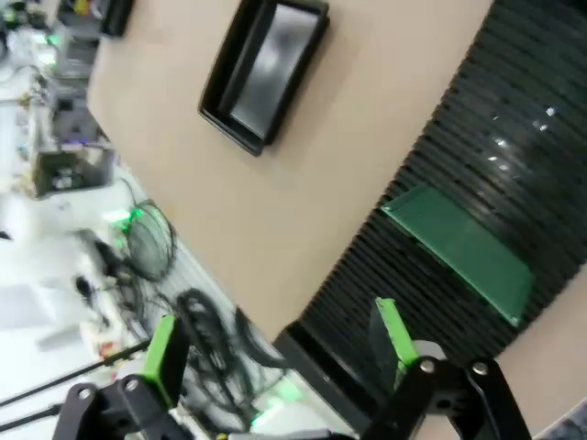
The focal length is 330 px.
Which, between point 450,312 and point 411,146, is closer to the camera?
point 450,312

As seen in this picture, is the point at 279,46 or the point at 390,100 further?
the point at 279,46

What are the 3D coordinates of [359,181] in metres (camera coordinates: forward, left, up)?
(0.328, -0.065, 0.046)

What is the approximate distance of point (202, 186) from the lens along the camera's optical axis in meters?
0.48

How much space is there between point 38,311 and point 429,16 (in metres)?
1.27

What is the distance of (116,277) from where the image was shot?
100.6cm

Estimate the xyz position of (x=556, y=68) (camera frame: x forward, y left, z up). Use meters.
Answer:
(0.178, -0.204, 0.125)

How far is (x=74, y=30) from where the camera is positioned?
1566 mm

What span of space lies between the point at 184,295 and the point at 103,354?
746 millimetres

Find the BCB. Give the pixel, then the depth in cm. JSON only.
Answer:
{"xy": [459, 250], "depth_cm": 19.9}

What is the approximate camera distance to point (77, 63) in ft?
5.85

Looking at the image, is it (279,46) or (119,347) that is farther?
(119,347)

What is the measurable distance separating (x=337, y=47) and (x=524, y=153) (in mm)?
219

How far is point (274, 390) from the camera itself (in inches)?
24.58

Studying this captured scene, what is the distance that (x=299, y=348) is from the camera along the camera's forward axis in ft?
1.14

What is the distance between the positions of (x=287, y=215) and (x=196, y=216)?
0.592 ft

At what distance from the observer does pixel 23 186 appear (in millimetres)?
1929

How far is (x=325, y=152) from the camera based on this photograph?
34.8 centimetres
